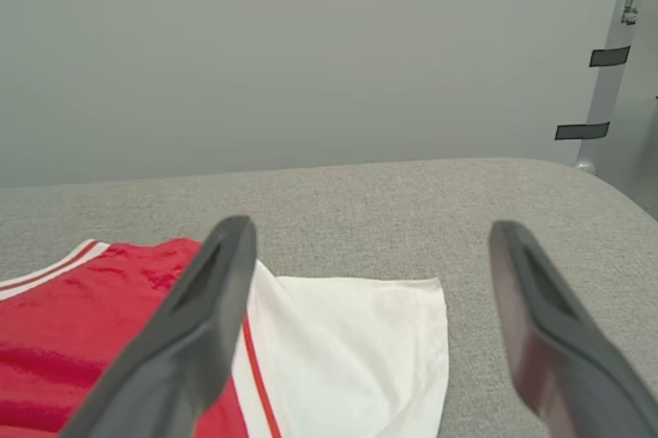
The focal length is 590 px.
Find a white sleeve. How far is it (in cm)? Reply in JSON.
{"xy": [345, 337], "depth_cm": 29.5}
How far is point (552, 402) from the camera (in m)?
0.077
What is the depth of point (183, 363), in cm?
7.8
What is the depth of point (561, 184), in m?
0.470
